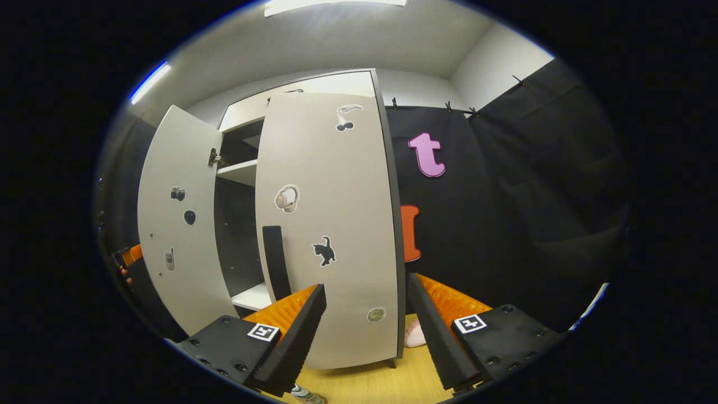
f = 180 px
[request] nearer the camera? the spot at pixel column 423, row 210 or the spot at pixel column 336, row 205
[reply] The spot at pixel column 336, row 205.
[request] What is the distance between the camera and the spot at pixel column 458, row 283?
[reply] Roughly 824 mm.
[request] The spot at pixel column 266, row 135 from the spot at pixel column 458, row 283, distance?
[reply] Roughly 1136 mm.
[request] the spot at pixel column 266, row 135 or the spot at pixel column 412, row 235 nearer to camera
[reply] The spot at pixel column 266, row 135.
